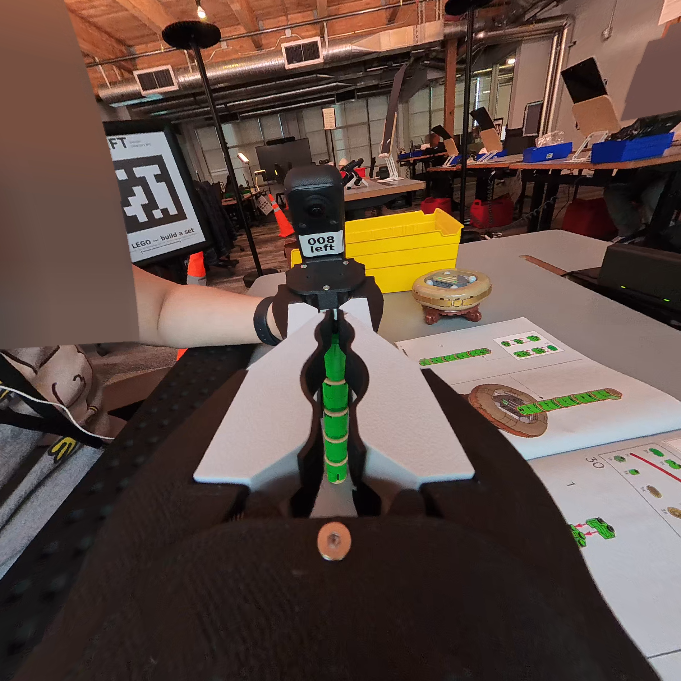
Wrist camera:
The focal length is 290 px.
1. nearer the camera? the point at column 567, row 21 or the point at column 352, row 476
(a) the point at column 352, row 476 (b) the point at column 567, row 21
a
2. distance from the point at column 506, row 184 to the point at column 36, row 568?
(a) 4043.3 cm (b) 1040.2 cm (c) 2050.8 cm (d) 527.6 cm
d
3. is the camera less than 30 cm away from the point at column 56, row 573
(a) No (b) Yes
b
